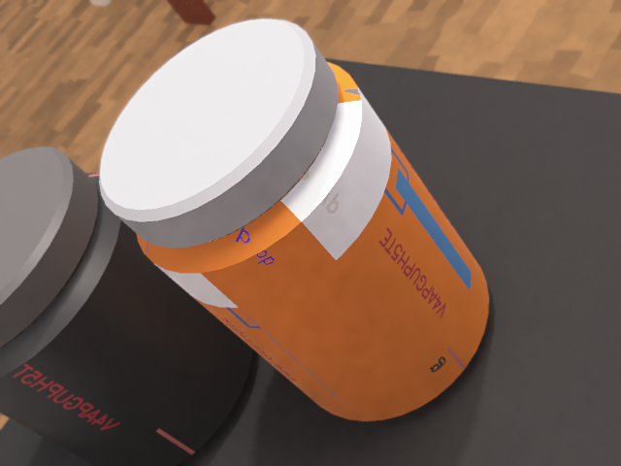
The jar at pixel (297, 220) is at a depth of 19 centimeters.
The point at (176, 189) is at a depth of 19 centimeters.
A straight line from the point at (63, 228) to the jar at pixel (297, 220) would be 8 centimeters long.
